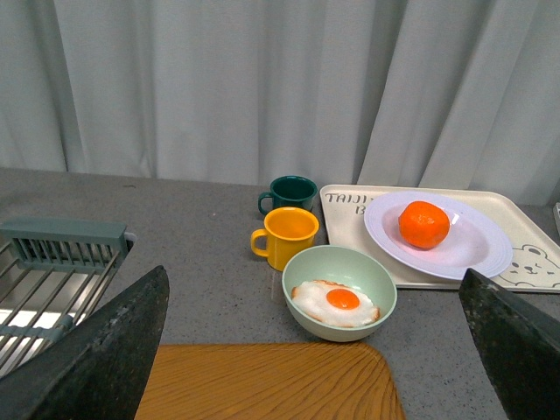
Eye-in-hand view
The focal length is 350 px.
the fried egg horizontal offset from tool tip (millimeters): right 58
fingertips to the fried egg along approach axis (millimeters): 233
